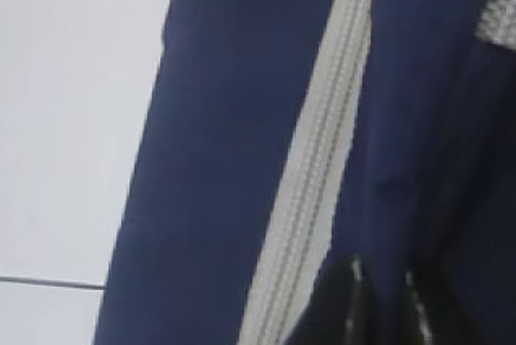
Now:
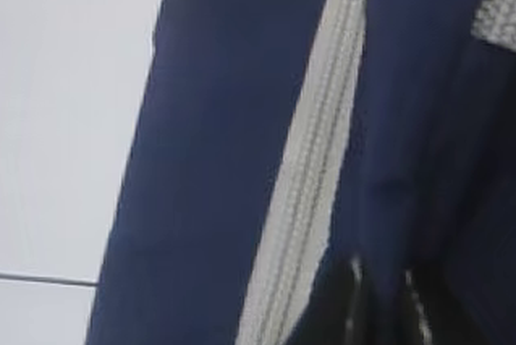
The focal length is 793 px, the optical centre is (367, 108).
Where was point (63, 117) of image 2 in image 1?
[67, 120]
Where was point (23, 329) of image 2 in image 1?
[27, 332]
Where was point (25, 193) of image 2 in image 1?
[28, 196]
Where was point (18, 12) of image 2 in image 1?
[21, 15]
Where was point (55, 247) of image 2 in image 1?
[59, 249]
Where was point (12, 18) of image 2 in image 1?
[14, 21]
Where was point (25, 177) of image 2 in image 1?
[28, 180]
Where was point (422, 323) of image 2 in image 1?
on the gripper
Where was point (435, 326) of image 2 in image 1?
on the gripper
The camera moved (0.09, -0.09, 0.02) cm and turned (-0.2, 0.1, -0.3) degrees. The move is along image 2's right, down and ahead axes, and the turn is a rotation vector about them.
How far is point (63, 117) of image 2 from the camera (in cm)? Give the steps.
In image 1: (67, 120)
Lens distortion: small
Without the rotation = (67, 120) rotated by (0.2, -0.1, 0.3) degrees = (65, 116)
Disparity in x = 65 - 63 = 2 px, too small to triangulate
Estimated depth ≈ 54.2 cm
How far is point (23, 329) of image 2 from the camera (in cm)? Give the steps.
In image 1: (27, 332)
Lens distortion: small
Without the rotation = (27, 332) rotated by (0.2, -0.1, 0.3) degrees = (25, 327)
Disparity in x = 25 - 23 = 2 px, too small to triangulate
Estimated depth ≈ 50.2 cm
